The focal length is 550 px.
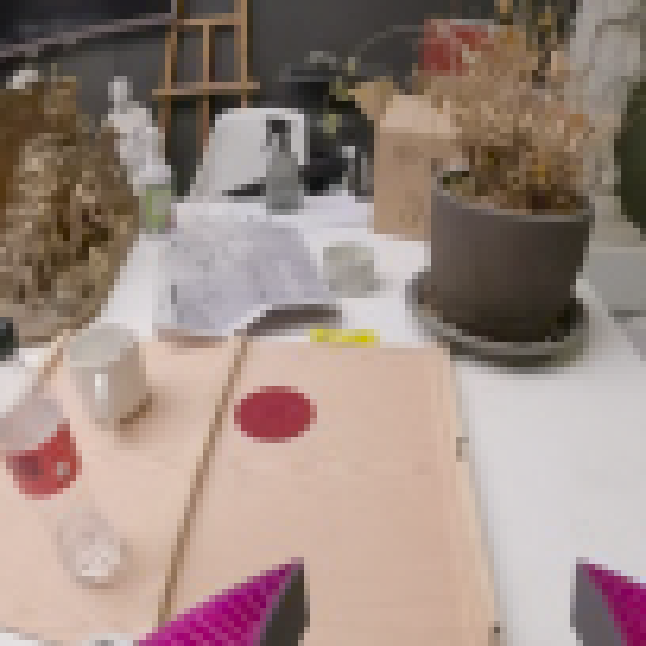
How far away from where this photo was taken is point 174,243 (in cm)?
101.6

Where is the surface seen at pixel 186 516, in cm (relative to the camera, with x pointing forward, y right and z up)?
(48.1, -13.3, -17.3)

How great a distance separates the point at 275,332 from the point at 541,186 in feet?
1.329

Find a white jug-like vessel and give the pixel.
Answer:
[117, 383]

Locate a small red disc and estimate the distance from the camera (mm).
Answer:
(275, 414), 616 mm

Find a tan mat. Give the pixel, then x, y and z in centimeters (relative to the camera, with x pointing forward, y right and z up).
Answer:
(256, 497), at (51.6, -6.9, -16.5)

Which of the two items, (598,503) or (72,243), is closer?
(598,503)

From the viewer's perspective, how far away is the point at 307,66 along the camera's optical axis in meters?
2.093

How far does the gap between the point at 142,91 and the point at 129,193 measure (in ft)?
5.434

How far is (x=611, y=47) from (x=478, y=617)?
2.254 m

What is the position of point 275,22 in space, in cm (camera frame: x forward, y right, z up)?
(231.3, -29.1, 139.7)

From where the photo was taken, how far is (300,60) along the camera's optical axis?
2409 millimetres

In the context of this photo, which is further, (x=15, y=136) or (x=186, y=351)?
(x=15, y=136)

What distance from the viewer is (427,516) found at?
0.486m

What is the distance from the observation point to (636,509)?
0.470m

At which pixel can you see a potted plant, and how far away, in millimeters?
(509, 231), 626 millimeters

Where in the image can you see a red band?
(41, 452)

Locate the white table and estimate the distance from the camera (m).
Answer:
(623, 452), 0.541 m

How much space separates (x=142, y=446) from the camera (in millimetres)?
578

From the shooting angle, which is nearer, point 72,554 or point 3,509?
point 72,554

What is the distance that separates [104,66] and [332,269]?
89.25 inches

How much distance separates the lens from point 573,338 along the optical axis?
690 mm

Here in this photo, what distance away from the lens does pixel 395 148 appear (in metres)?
0.980
